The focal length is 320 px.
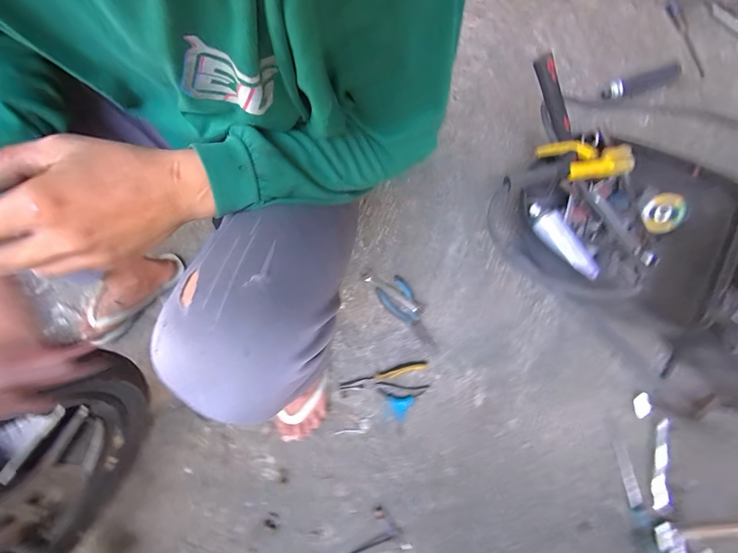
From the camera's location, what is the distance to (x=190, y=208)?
252 mm

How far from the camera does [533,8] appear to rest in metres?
0.986

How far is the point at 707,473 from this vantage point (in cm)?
56.8

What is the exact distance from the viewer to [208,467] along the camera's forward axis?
65.0cm

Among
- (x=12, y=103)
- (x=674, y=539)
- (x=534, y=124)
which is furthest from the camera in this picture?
(x=534, y=124)

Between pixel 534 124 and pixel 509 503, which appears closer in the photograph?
pixel 509 503

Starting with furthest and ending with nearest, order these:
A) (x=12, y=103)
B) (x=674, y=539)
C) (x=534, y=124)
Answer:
(x=534, y=124) > (x=674, y=539) > (x=12, y=103)

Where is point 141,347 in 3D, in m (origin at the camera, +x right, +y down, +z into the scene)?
(-0.502, 0.156, 0.703)

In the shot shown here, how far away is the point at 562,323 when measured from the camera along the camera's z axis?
0.710 meters

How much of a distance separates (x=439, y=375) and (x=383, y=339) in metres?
0.141

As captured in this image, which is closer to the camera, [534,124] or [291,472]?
[291,472]

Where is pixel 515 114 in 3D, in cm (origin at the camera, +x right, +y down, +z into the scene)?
(39.0, -43.4, 84.9)

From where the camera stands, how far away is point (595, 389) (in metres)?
0.674

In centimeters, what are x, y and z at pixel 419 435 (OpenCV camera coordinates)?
(10.5, 33.0, 65.9)

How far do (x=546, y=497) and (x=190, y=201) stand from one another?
797 mm

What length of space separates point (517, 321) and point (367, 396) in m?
0.365

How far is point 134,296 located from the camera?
66.5cm

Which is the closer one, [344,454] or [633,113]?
[344,454]

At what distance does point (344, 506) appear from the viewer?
0.622 metres

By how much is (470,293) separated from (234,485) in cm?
63.4

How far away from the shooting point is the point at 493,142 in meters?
0.819

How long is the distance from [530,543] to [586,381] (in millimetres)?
337

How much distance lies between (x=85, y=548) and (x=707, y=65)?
1.867 metres
